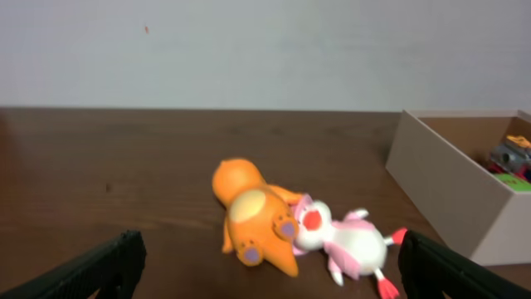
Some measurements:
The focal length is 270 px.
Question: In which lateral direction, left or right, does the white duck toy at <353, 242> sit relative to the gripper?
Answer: right

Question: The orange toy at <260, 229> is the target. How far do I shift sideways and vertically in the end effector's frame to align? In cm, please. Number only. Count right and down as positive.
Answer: -0.6, 10.1

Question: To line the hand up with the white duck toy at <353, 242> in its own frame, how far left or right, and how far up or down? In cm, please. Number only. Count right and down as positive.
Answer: 8.2, 12.1

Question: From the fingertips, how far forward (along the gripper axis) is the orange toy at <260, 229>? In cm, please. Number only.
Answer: 11.7

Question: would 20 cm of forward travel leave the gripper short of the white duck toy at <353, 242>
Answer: no

